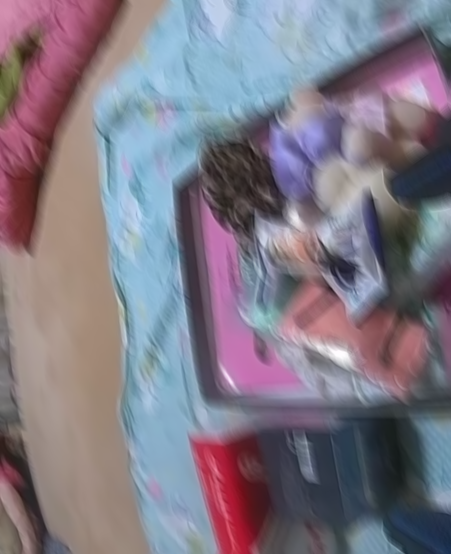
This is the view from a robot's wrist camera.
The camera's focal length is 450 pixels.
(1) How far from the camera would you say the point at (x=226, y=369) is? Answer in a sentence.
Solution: That's 44.0 centimetres.
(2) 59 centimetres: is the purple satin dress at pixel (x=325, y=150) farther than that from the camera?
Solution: no
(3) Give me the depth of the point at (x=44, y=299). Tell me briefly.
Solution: About 113.5 centimetres from the camera.
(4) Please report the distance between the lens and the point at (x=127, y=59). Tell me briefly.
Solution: Looks like 66.4 centimetres.
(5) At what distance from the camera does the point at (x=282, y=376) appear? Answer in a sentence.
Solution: That's 38.1 centimetres.
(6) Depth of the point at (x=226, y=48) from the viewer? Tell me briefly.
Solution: Looks like 43.7 centimetres.
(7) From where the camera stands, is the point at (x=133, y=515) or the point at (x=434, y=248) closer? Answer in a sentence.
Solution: The point at (x=434, y=248) is nearer the lens.
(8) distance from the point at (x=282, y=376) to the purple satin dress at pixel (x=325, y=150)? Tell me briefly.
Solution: Close to 20.1 centimetres.
